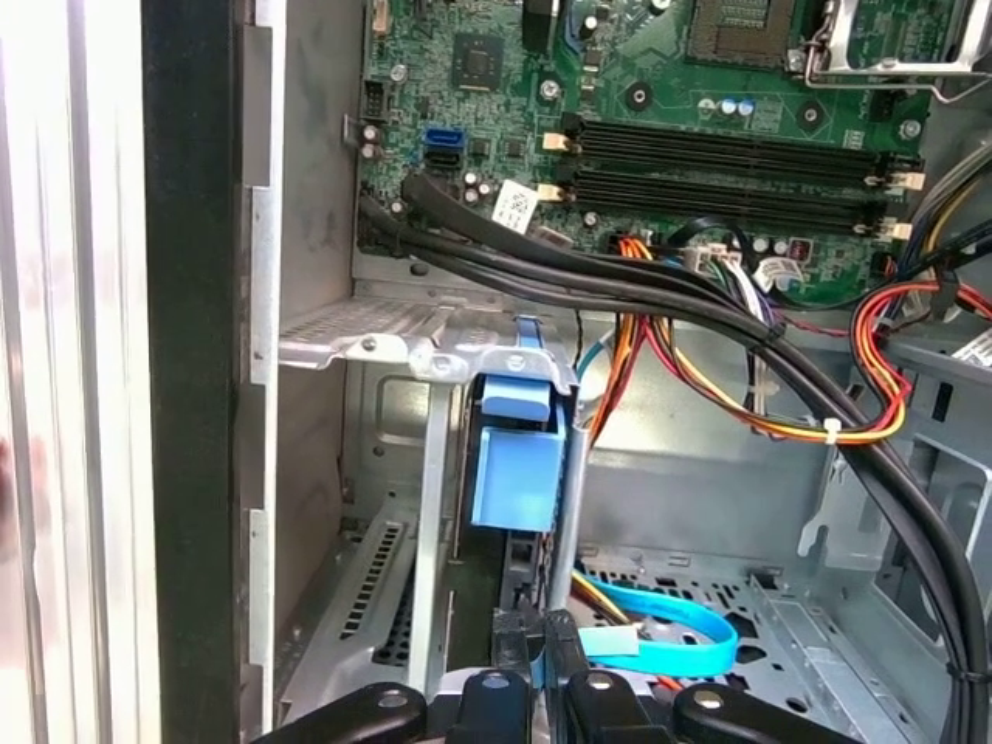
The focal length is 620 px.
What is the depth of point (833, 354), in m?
0.296
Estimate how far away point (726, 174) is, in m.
0.269
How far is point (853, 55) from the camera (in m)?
0.257
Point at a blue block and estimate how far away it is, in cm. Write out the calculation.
Position in the image: (518, 476)
Edge pixels: (479, 461), (561, 470)
Span in the image = sqrt((561 - 479)^2 + (470 - 461)^2) = 82 px
Real span ≈ 2.1 cm
Depth = focal length * real span / span in the image = 620 * 2.1 / 82 = 15.9 cm
